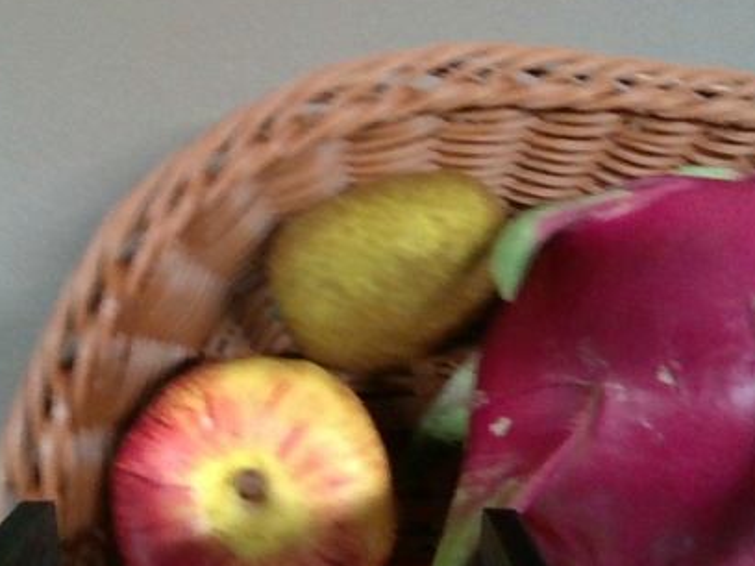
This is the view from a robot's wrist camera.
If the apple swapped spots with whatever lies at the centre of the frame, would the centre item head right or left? Left
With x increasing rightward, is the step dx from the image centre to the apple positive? No
